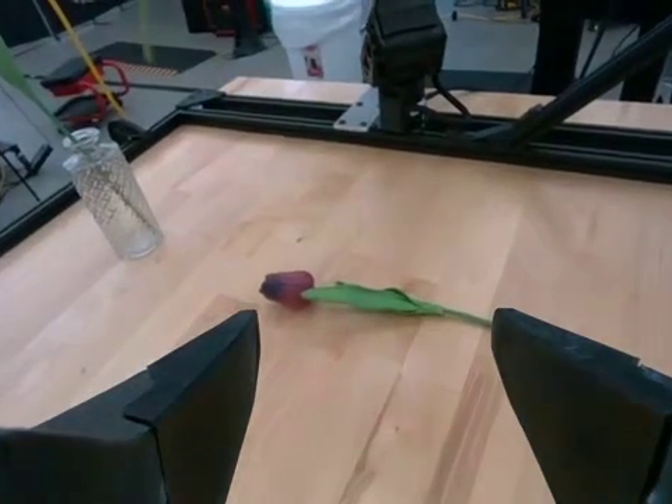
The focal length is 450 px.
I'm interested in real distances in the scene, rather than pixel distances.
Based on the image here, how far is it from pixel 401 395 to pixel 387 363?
0.029m

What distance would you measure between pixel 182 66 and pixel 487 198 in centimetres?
363.1

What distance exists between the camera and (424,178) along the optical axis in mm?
527

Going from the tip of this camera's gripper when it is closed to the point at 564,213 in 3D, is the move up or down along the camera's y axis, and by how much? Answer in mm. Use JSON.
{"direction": "up", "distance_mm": 58}

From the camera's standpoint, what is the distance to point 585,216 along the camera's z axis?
441 mm

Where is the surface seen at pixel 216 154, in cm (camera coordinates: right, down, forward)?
(-17.0, -13.8, 64.4)

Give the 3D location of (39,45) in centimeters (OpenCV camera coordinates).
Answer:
(-298.6, -208.4, 451.6)

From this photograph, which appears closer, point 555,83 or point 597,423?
point 597,423

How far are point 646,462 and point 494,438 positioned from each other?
0.849ft

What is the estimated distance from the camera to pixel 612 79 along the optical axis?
0.422 m

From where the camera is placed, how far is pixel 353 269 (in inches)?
16.97

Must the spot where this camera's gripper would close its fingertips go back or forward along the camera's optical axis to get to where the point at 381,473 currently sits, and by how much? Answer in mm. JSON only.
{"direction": "forward", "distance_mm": 178}

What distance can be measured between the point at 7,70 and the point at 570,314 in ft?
1.621

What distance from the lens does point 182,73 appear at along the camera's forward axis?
340.2 centimetres

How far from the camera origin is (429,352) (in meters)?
0.352

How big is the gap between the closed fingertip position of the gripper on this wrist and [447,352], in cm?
25.8

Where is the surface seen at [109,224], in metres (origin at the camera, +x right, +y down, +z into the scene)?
(-0.234, -0.028, 0.465)

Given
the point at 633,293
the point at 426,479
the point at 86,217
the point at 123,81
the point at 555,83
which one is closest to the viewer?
the point at 426,479

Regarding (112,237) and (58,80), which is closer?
(112,237)

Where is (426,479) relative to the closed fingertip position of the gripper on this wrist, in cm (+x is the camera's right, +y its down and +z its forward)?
(4.7, 12.2, 17.2)

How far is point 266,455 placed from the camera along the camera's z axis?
0.308 m

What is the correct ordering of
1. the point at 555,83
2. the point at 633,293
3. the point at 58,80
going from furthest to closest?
the point at 58,80, the point at 555,83, the point at 633,293

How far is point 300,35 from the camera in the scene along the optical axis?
222.4 cm

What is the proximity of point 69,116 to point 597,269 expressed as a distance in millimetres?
3338

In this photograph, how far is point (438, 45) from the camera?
0.504 m

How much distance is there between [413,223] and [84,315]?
339mm

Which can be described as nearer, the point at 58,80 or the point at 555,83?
the point at 555,83
